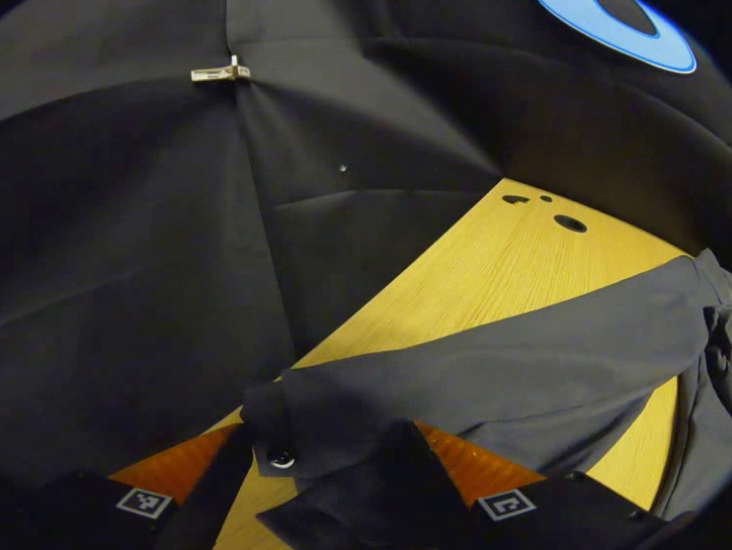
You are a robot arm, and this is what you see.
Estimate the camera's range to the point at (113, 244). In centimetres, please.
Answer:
It's 36.2 cm away.
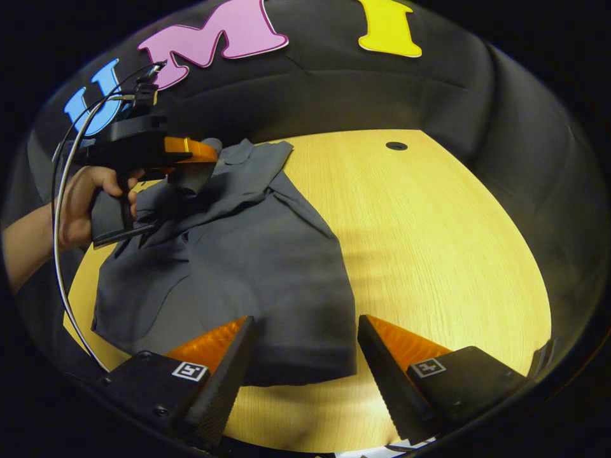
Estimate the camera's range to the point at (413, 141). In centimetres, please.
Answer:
It's 43.6 cm away.
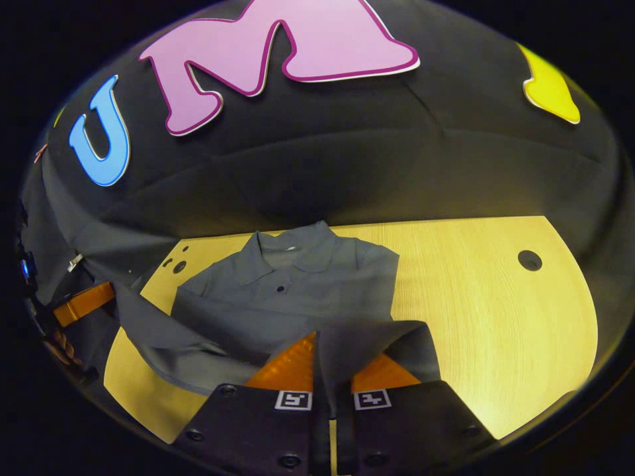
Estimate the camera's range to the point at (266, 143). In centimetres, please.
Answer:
It's 26.2 cm away.
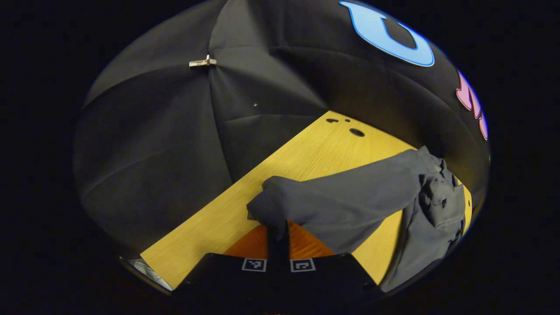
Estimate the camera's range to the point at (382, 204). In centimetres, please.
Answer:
It's 18.2 cm away.
